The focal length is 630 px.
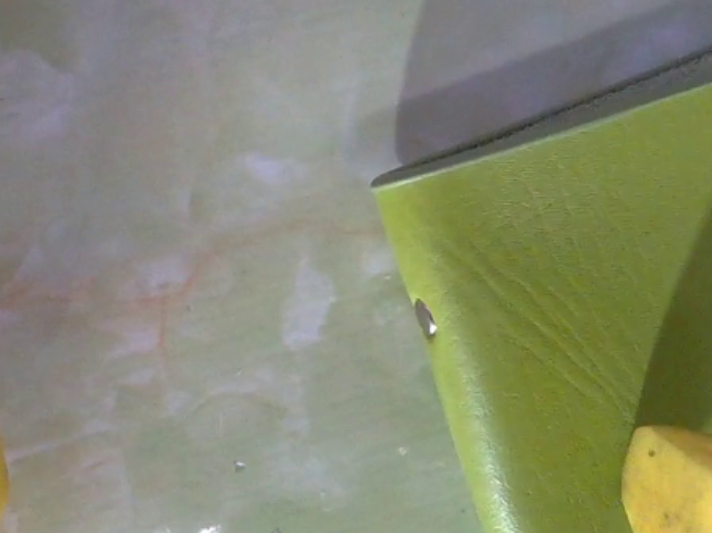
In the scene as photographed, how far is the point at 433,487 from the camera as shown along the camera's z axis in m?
0.11

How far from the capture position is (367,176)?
0.342ft

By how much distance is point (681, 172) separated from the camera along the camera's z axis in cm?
9.4

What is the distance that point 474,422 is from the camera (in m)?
0.10

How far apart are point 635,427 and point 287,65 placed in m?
0.08

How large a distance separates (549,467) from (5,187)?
94mm

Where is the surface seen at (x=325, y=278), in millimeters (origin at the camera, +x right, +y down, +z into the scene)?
(-5, 2, 105)

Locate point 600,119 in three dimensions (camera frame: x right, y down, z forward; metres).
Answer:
(0.036, -0.022, 0.093)

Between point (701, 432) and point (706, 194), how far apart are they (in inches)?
1.41

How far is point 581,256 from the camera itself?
0.09m

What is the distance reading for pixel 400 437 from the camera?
0.11 metres

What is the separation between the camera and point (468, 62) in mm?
106

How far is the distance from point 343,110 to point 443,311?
0.121ft

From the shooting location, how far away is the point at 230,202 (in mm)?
101

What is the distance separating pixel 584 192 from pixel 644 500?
1.78 inches

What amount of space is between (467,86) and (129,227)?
0.201 ft

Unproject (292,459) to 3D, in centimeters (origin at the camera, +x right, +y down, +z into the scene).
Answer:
(-1.1, 3.2, 10.7)

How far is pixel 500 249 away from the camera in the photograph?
3.62 inches
